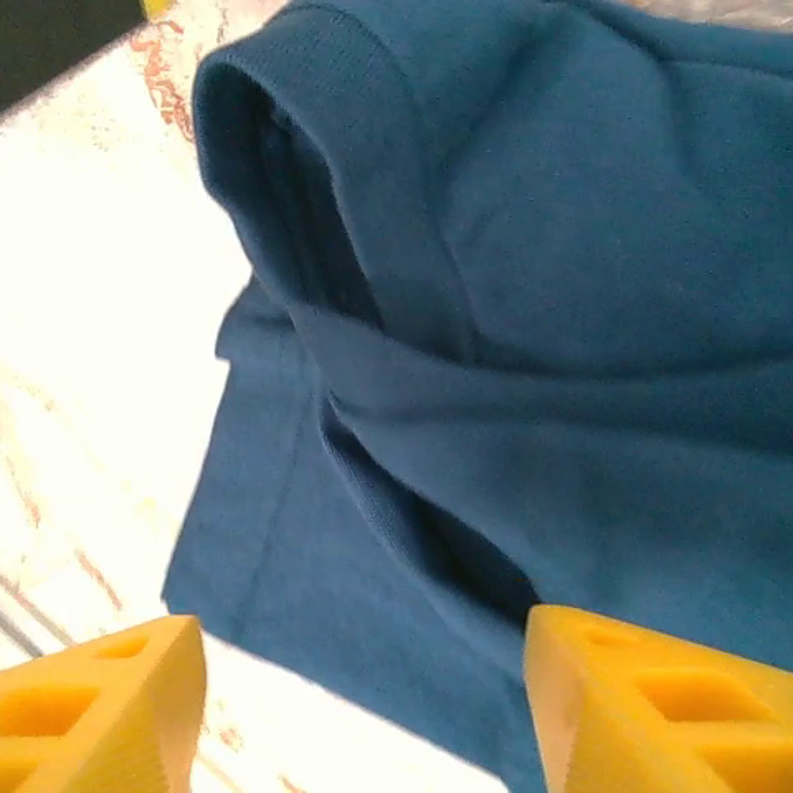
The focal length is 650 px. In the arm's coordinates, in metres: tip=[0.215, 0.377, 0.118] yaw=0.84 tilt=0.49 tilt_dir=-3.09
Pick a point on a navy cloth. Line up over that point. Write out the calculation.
Navy cloth: at (550, 339)
Where the gripper would land: (485, 482)
Offset right in the image: about 0.020 m
Offset up in the image: about 0.042 m
Image right, in the arm's axes = (cos(yaw), sin(yaw)) = (cos(0.84), sin(0.84)) = (0.667, 0.745)
Image up, in the arm's axes = (-sin(yaw), cos(yaw)) = (-0.745, 0.667)
Move = offset right * image right + offset up * image up = 0.020 * (0.667, 0.745) + 0.042 * (-0.745, 0.667) = (-0.018, 0.043) m
Goal = tip + move = (0.215, 0.377) + (-0.018, 0.043) = (0.197, 0.420) m
Distance to move = sqrt((-0.018)^2 + 0.043^2) = 0.047 m
Lined up before moving (within 0.02 m)? 0.047 >= 0.02, so no
